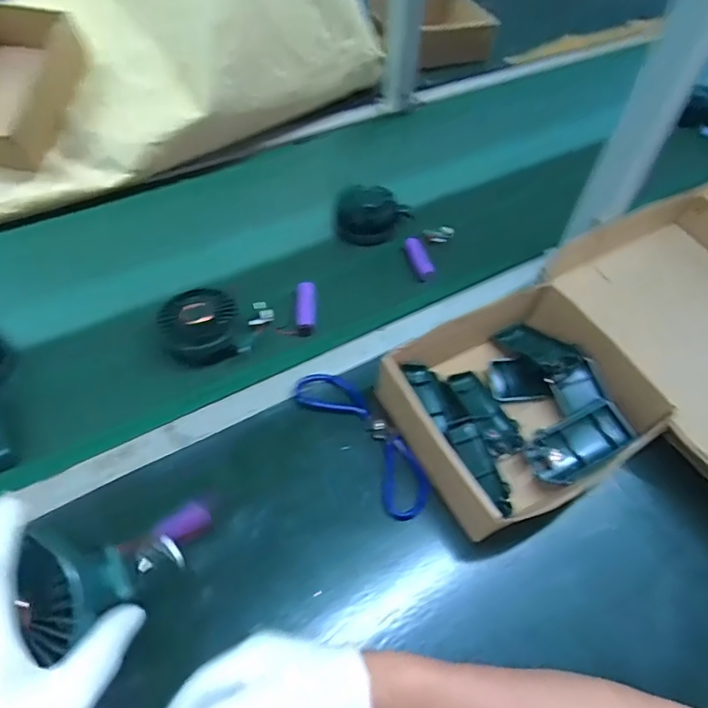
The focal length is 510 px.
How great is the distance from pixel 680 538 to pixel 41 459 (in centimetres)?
65.9

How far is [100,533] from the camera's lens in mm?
431

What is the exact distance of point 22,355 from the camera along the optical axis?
1.876 feet

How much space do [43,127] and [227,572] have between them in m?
0.603

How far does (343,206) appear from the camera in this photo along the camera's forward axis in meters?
0.679

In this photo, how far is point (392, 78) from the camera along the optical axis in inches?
32.87

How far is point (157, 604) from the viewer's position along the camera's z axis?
40.2 cm

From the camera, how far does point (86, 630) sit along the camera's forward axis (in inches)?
11.20

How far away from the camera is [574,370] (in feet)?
1.662

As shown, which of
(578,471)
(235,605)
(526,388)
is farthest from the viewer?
(526,388)

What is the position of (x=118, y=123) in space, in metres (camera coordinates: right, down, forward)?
(-0.325, -0.319, 0.700)

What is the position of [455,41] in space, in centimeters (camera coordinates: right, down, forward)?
(22.5, -69.5, 112.5)

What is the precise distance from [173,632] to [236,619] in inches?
1.90

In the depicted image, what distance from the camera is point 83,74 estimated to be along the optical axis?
0.709 meters

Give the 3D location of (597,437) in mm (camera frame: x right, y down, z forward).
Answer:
(224, 77, 467)

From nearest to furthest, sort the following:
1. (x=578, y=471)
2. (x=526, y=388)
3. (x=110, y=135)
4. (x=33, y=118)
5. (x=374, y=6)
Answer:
(x=578, y=471) → (x=526, y=388) → (x=33, y=118) → (x=110, y=135) → (x=374, y=6)

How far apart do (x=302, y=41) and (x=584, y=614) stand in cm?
80.9

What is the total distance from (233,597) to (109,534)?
0.398 ft

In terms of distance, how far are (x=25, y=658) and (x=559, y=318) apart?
50.0 centimetres

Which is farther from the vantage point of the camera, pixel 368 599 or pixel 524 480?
pixel 524 480

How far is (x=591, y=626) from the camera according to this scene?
0.433 m

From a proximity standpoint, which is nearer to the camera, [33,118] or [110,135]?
[33,118]

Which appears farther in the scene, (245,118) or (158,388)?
(245,118)
